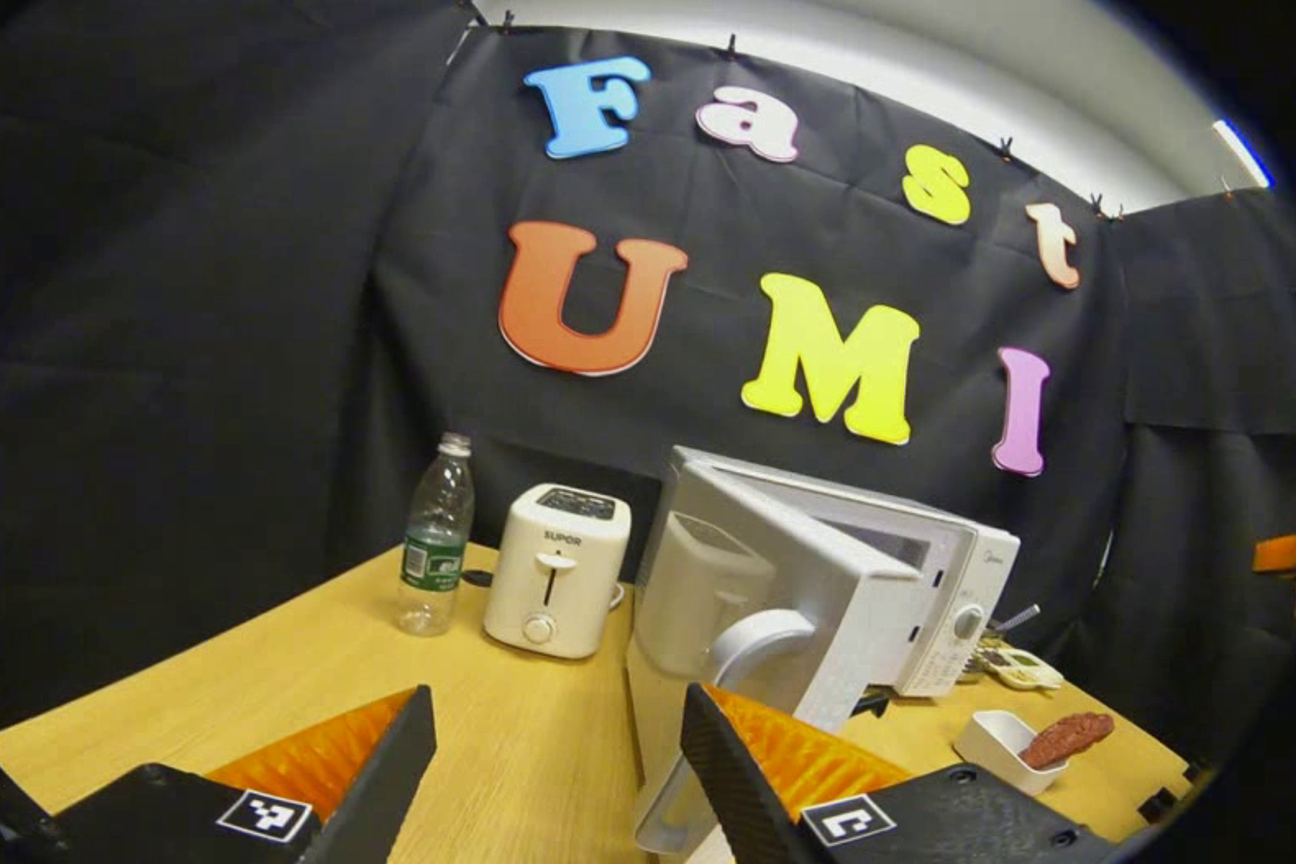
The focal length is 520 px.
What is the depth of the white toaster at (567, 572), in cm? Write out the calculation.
Physical size ≈ 11.6 cm
Edges: (497, 555), (617, 585)
Size in pixels = √((617 − 497)² + (585 − 555)²) = 124 px
Distance = focal length × physical size / size in pixels = 520 × 11.6 / 124 = 48.6 cm
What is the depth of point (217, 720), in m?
0.247
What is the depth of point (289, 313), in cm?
66.9
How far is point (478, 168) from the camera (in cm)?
80.9
